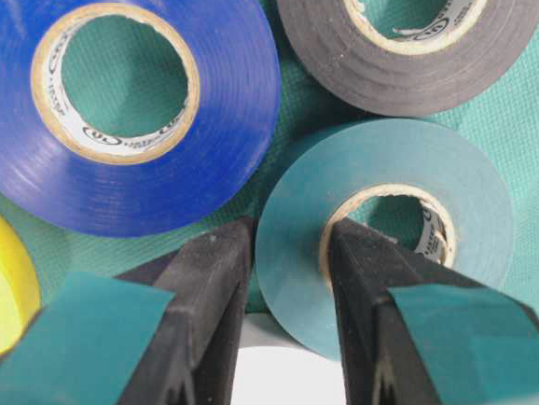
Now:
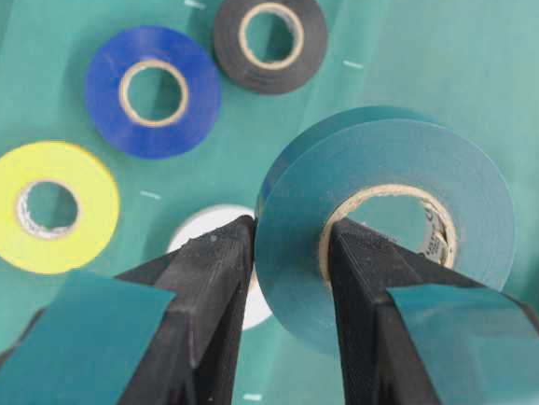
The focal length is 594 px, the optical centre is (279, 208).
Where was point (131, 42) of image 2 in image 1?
out of view
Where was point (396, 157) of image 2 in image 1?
moved
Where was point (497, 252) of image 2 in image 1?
moved
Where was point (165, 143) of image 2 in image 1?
[138, 202]
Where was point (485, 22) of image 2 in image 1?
out of view
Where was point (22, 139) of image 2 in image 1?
out of view
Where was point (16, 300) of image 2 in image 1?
out of view
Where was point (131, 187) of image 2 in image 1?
[65, 267]
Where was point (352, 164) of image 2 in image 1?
moved
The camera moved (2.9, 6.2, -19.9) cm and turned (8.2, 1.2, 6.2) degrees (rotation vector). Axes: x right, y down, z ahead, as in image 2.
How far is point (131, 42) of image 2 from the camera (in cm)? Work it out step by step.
Same point in image 1: out of view, so can't triangulate
Depth by eye ≈ 33.5 cm
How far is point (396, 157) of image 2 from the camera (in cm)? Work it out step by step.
Same point in image 1: it moved, so can't triangulate
Depth by eye ≈ 14.4 cm
